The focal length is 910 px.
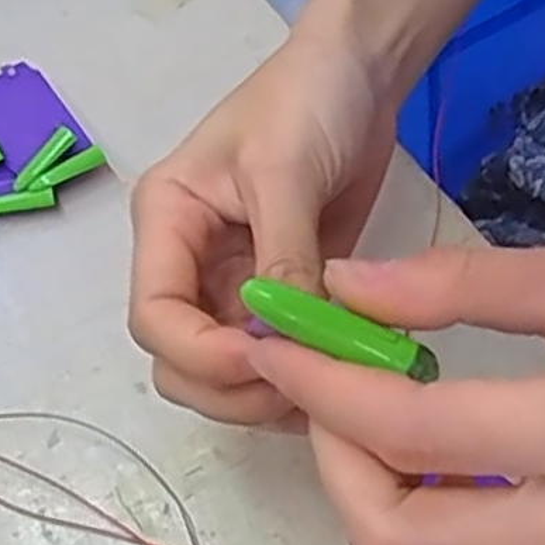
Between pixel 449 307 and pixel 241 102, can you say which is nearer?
pixel 449 307

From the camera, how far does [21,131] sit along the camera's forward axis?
387 millimetres

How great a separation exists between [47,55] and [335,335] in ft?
0.937

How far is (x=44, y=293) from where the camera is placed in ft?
1.176

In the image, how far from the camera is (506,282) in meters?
0.190

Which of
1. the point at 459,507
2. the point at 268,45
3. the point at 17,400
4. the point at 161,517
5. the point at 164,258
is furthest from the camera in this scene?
the point at 268,45

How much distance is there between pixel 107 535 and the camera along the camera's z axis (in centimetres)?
30.0

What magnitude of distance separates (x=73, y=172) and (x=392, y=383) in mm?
233

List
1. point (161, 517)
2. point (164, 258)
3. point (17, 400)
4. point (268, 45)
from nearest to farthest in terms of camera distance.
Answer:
point (164, 258), point (161, 517), point (17, 400), point (268, 45)

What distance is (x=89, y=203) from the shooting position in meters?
0.376

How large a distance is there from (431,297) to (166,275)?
0.087m

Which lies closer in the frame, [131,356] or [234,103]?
[234,103]

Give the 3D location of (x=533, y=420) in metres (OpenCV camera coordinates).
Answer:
(0.048, 0.027, 0.162)

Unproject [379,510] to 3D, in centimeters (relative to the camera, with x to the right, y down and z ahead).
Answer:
(2.1, 4.6, 17.4)

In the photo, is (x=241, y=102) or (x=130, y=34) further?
(x=130, y=34)

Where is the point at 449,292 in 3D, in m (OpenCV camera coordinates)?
(0.037, 0.004, 0.189)

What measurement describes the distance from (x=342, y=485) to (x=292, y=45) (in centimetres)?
15.6

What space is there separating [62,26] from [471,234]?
0.220 metres

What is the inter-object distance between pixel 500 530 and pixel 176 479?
0.163m

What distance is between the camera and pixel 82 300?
0.354 m

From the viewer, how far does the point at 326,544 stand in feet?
0.951

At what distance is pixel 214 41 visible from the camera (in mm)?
422

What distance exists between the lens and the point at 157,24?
43.4 centimetres
